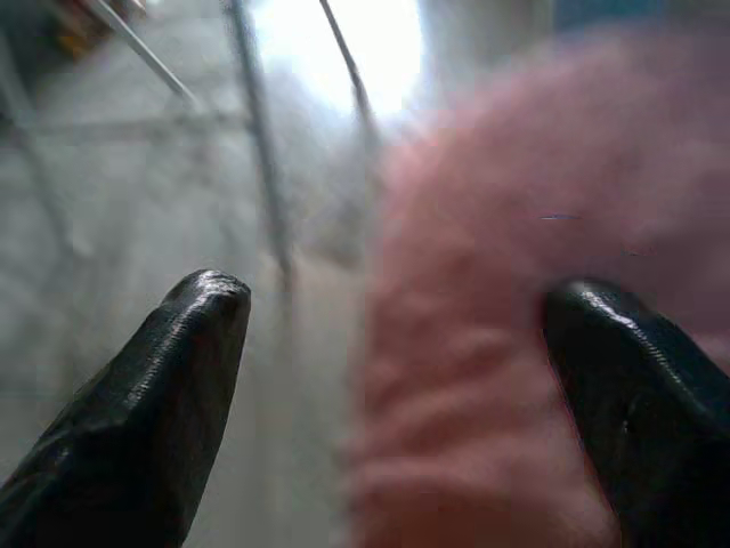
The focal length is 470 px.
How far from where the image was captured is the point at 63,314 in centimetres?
74.8

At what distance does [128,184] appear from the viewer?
830 millimetres

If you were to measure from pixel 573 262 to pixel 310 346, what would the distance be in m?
0.46

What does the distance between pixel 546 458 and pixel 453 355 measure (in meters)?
0.03

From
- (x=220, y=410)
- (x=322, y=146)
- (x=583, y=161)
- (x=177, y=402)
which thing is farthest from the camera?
(x=322, y=146)

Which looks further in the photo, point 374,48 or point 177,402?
point 374,48

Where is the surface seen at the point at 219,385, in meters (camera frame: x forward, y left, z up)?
(0.085, 0.027, -0.020)

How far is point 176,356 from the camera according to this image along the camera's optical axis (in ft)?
0.22

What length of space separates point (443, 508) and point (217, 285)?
0.199ft

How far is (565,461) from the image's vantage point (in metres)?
0.08

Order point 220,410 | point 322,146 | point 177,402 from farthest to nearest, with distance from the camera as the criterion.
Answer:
point 322,146, point 220,410, point 177,402

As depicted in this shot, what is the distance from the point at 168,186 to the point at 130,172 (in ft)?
0.34

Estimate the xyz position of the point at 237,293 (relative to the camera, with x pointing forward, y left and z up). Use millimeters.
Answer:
(96, 27, -4)

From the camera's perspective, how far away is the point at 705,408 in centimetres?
5.8

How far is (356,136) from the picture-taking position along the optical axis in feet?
2.44

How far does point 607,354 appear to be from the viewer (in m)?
0.07

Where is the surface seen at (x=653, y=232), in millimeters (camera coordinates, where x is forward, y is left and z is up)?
(98, -61, 9)

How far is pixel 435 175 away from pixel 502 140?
2.0 cm

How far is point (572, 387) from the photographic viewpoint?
8.7cm

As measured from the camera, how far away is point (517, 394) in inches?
3.71

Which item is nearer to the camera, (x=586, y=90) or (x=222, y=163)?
(x=586, y=90)

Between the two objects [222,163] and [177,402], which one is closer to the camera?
[177,402]
